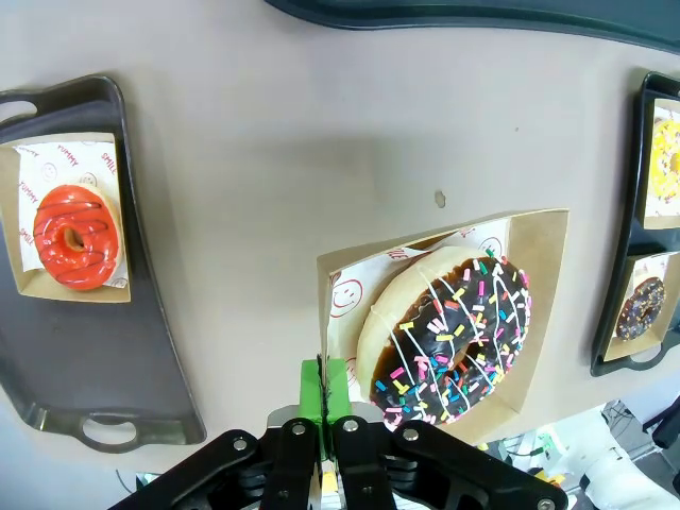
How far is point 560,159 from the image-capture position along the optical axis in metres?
0.33

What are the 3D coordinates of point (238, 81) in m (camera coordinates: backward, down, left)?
(-0.277, -0.144, 0.075)

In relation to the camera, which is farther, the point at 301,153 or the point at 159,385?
the point at 159,385

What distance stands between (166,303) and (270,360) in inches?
4.72

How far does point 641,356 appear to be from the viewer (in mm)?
445

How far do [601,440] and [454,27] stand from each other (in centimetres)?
78.5

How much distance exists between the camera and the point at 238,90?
28.0cm

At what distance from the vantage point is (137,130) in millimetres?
281

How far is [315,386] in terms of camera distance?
126 mm

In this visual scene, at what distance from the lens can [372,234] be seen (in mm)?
340

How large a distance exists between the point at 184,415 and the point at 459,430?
0.32 m

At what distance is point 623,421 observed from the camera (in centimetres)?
193.3

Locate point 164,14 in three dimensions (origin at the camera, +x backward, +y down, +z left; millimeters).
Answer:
(-245, -201, 137)

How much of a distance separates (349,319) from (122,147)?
249 millimetres

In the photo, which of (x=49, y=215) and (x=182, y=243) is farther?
(x=182, y=243)

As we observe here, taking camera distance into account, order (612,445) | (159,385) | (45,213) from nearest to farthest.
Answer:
(45,213)
(159,385)
(612,445)

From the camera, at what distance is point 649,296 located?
37.2cm

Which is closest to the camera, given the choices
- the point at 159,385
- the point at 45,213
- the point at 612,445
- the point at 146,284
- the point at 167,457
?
the point at 45,213

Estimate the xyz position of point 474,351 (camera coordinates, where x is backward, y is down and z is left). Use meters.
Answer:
(-0.177, 0.043, -0.069)

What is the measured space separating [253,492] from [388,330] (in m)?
0.09

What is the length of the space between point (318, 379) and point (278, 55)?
0.25 metres

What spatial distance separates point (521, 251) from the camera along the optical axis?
7.44 inches

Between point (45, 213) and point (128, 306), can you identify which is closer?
point (45, 213)
